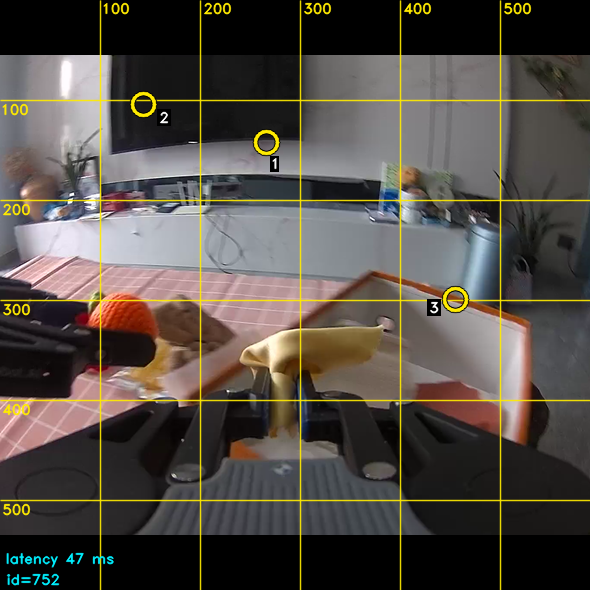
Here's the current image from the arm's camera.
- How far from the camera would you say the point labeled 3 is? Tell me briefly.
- The range from the camera to the point labeled 3 is 349 mm.
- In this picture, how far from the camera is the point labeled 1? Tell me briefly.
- The camera is separated from the point labeled 1 by 1647 mm.
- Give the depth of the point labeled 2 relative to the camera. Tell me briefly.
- In this image, the depth of the point labeled 2 is roughly 1515 mm.
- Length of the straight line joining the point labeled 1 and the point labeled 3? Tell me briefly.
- The distance of the point labeled 1 from the point labeled 3 is about 1585 mm.
